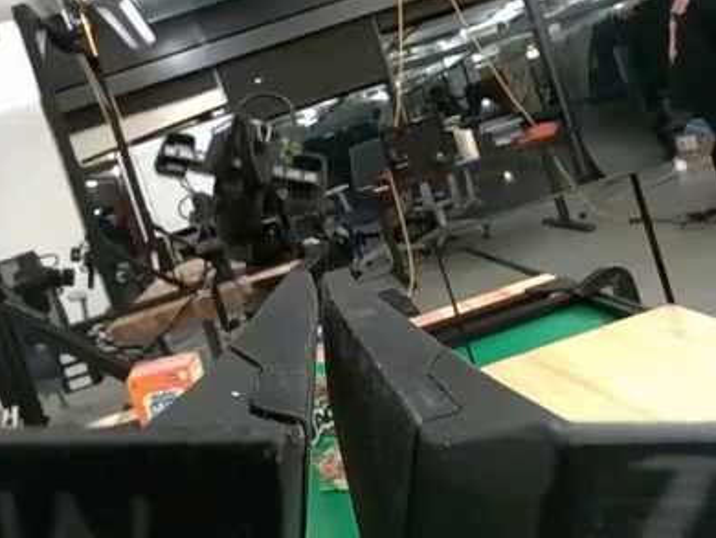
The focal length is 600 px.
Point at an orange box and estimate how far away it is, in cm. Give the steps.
Position in the image: (158, 381)
Edges: (132, 400), (193, 353)
Apparent size = √((193 - 132)² + (400 - 353)²) = 77 px
Physical size ≈ 8.2 cm
Distance from the camera = focal length × physical size / apparent size = 600 × 8.2 / 77 = 63.9 cm
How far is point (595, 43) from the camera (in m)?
4.248
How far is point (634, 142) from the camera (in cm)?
423.9
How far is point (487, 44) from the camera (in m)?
4.409
